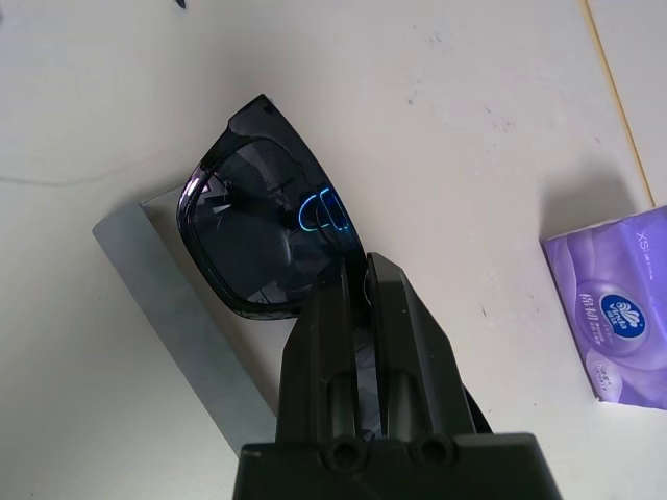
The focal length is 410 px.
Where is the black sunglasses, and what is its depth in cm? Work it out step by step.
Location: (264, 231)
Opposite edges: (197, 265), (323, 171)
Size in the image = √((323 - 197)² + (265 - 171)²) = 157 px
True size ≈ 5.2 cm
Depth = focal length × true size / size in the image = 410 × 5.2 / 157 = 13.6 cm
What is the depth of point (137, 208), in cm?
17.3
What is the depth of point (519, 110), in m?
0.321
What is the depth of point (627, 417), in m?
0.286
